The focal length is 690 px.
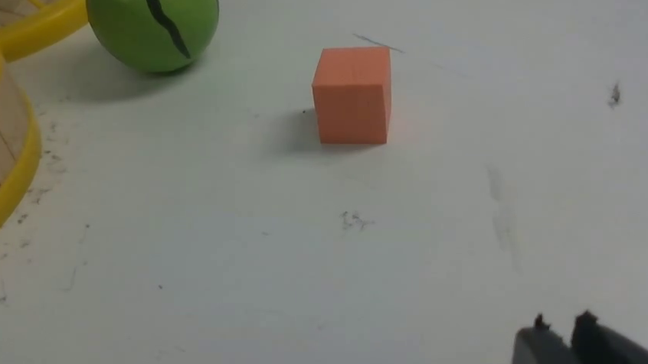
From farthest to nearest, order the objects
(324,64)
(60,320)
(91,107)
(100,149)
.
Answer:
(91,107)
(100,149)
(324,64)
(60,320)

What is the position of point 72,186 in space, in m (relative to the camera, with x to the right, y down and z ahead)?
(-0.130, 0.003, 0.353)

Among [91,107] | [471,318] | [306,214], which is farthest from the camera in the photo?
[91,107]

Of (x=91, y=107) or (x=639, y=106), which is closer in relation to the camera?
(x=639, y=106)

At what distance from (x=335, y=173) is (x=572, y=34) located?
0.533ft

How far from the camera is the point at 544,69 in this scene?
0.373m

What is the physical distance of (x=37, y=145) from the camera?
1.227 ft

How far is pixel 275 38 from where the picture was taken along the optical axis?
43.4cm

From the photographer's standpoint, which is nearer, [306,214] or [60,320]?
[60,320]

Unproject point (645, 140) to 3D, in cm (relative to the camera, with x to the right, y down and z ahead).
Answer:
(14.5, -1.9, 32.5)

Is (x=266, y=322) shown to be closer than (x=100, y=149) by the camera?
Yes

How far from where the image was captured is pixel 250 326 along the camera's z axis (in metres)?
0.274

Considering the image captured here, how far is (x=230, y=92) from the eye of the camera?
0.397m

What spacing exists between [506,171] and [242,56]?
0.182 meters

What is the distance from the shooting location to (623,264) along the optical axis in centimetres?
27.6

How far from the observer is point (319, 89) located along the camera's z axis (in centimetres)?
33.1

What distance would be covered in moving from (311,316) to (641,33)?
24.5cm

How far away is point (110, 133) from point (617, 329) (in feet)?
0.887

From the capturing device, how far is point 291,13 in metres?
0.454

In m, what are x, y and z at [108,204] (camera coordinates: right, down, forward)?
(-0.107, 0.011, 0.339)

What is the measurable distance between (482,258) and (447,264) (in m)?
0.014

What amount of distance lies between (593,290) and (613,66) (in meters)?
0.148

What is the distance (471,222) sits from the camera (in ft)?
0.988
